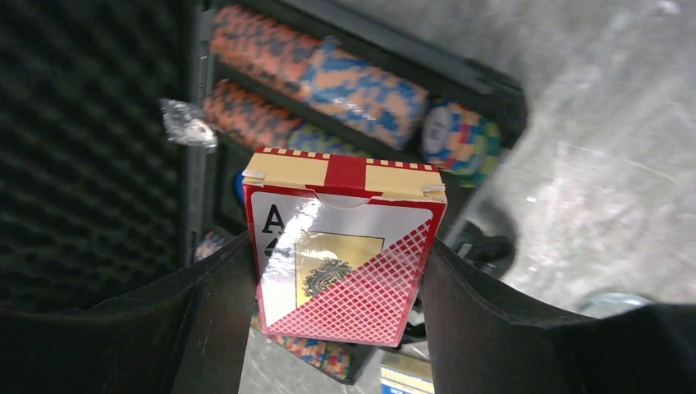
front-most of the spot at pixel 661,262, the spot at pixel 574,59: the spot at pixel 574,59
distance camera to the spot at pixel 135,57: 9 inches
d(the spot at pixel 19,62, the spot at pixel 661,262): 17 inches
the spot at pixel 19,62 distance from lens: 8 inches
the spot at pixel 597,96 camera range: 8 inches
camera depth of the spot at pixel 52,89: 9 inches
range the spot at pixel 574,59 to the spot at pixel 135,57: 11 inches
